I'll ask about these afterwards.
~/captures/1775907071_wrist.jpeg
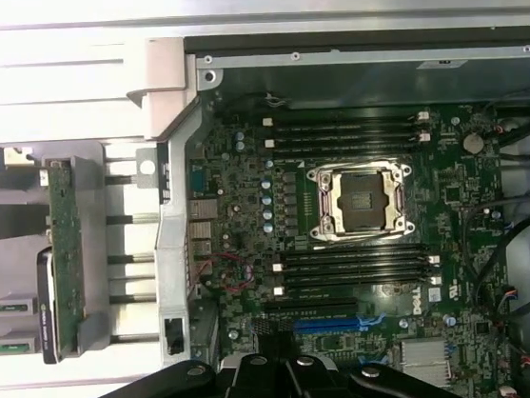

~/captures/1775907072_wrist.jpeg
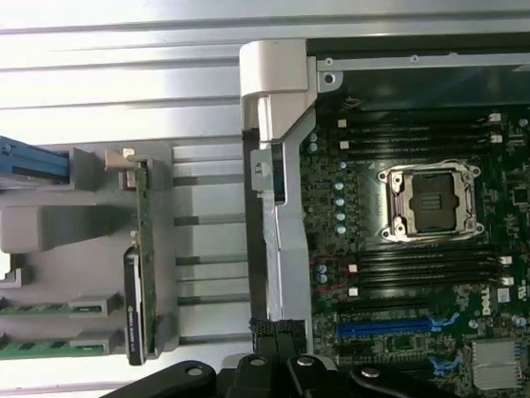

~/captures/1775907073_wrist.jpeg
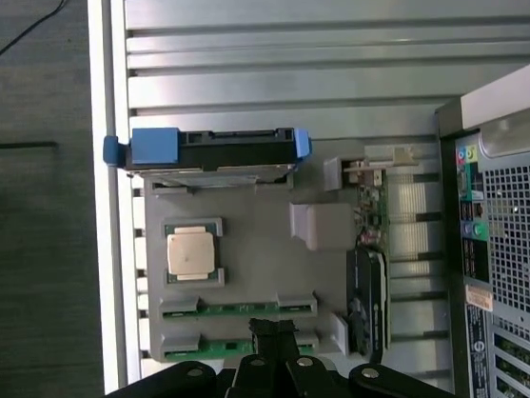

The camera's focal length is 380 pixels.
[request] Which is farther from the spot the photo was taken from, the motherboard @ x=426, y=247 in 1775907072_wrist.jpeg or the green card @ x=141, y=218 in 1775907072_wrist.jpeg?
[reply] The motherboard
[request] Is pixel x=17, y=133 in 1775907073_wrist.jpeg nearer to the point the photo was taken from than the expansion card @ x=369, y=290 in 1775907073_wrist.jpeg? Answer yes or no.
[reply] No
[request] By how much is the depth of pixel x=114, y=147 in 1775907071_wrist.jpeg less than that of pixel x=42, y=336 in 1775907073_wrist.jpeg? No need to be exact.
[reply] 0.79 m
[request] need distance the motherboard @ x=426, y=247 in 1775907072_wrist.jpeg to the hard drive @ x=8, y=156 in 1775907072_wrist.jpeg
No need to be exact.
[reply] 0.36 m
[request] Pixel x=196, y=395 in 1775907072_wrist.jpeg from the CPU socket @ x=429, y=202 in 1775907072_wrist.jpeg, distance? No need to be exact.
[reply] 0.33 m
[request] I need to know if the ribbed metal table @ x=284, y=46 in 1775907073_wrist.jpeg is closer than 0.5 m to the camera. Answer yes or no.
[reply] Yes
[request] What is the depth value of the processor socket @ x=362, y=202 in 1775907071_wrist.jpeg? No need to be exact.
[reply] 0.36 m
